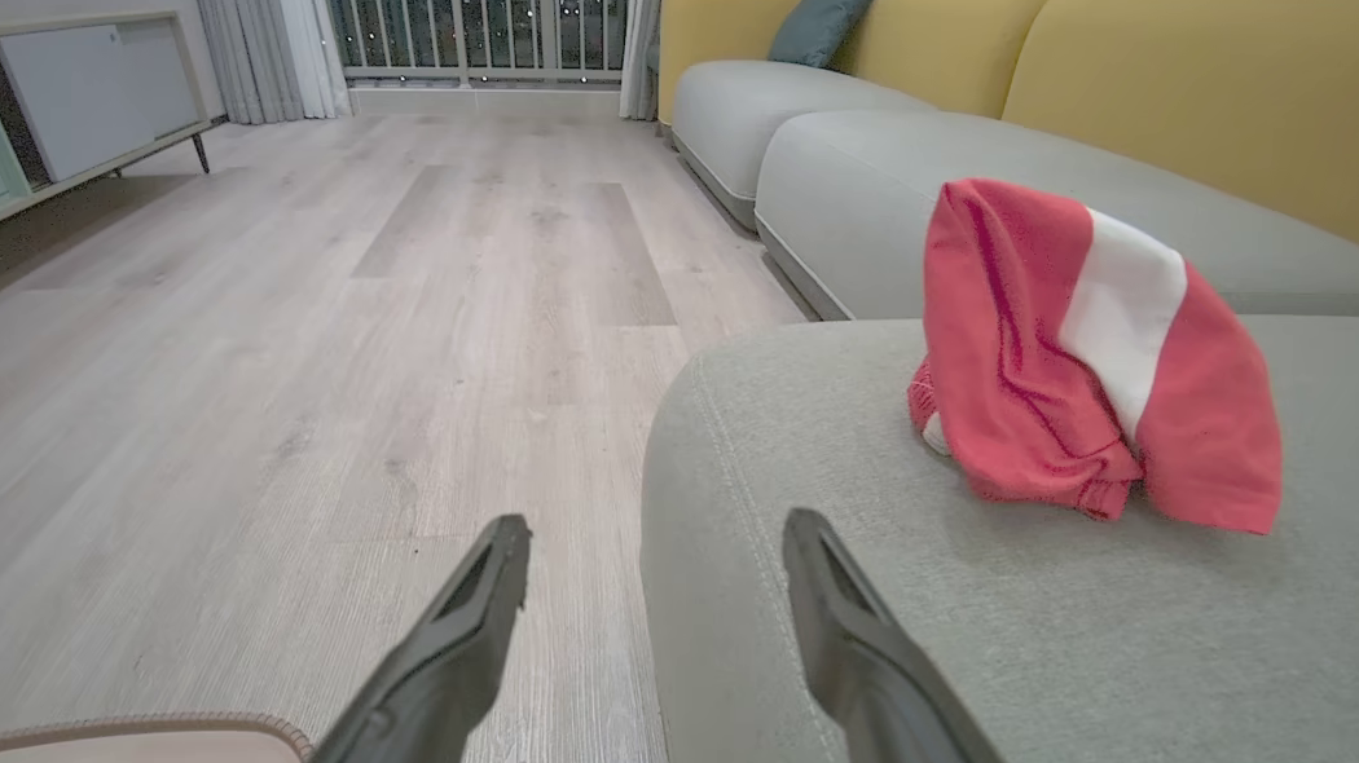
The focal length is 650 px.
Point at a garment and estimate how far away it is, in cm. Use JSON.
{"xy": [1091, 391], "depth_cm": 27.3}
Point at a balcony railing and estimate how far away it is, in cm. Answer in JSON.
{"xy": [464, 22], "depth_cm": 382.7}
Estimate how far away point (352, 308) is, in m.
1.44
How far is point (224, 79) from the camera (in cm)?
325.4
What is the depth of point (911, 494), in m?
0.33
